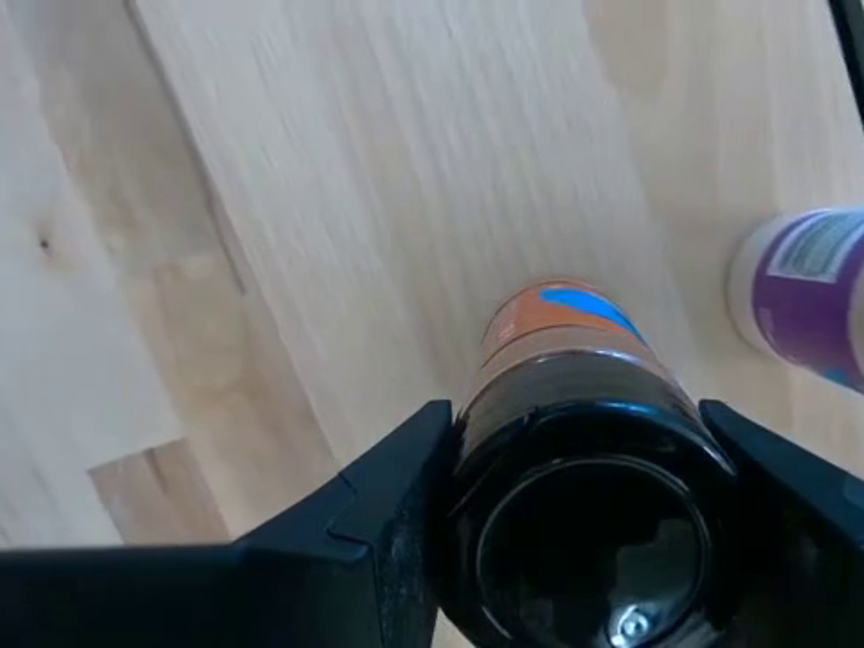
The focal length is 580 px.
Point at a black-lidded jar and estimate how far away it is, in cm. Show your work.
Position in the image: (587, 557)
Opposite edges: (459, 462), (731, 466)
Apparent size = √((731 − 459)² + (466 − 462)²) = 272 px
True size ≈ 3.5 cm
Distance from the camera = focal length × true size ÷ apparent size = 580 × 3.5 ÷ 272 = 7.5 cm
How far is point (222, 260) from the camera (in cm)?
22.5
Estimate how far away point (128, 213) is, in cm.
22.2
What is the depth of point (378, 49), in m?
0.175
